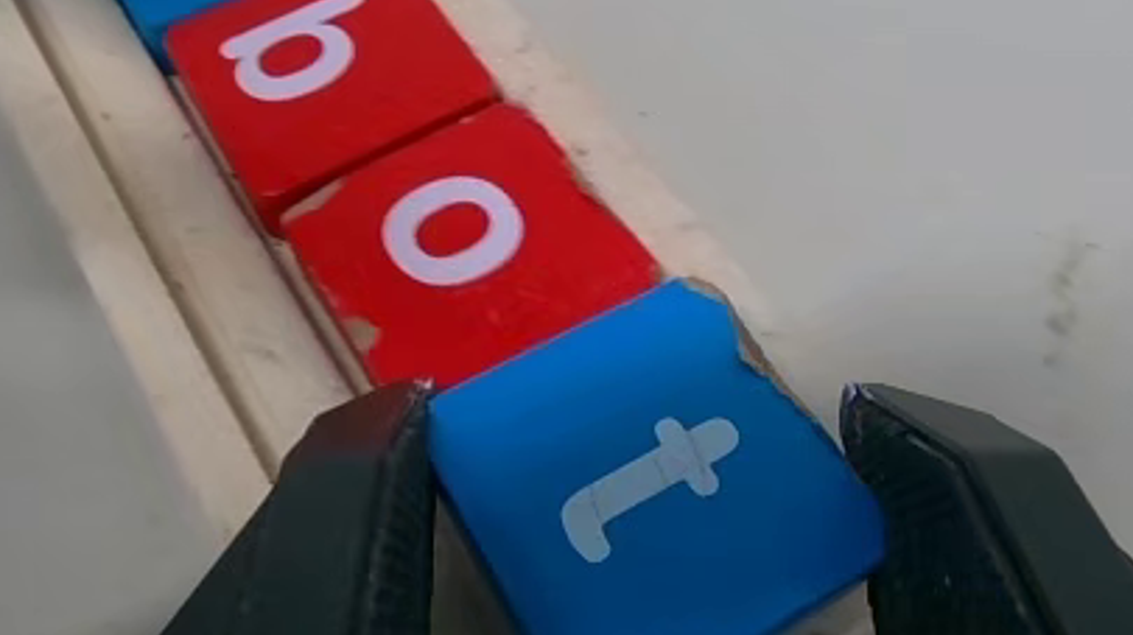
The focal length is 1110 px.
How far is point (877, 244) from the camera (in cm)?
12.7
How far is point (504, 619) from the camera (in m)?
0.103
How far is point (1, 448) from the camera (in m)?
0.118
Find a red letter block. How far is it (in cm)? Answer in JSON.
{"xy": [457, 250], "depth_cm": 11.7}
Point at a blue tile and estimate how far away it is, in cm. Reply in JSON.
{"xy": [656, 513], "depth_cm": 9.5}
